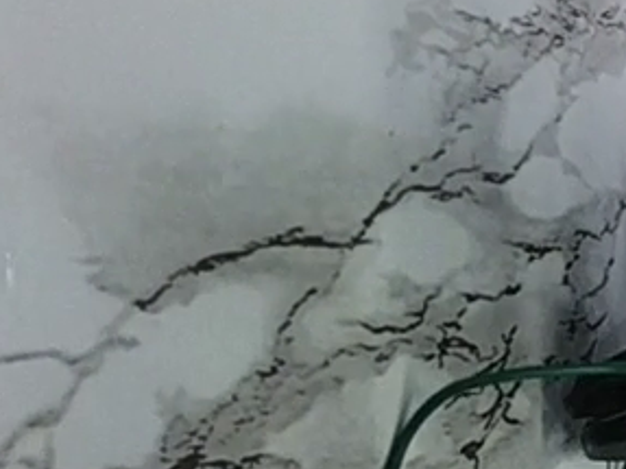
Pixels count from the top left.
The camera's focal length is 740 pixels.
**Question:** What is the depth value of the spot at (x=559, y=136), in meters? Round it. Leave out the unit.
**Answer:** 0.14

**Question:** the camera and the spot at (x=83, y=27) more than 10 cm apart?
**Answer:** no

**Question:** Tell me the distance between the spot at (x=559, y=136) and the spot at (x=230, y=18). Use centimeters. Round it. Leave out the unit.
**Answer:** 8

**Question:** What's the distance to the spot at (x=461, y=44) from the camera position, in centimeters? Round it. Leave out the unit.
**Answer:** 13

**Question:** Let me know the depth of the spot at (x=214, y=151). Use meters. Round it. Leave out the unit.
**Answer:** 0.09

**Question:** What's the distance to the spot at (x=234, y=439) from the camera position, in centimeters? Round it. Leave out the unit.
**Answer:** 9

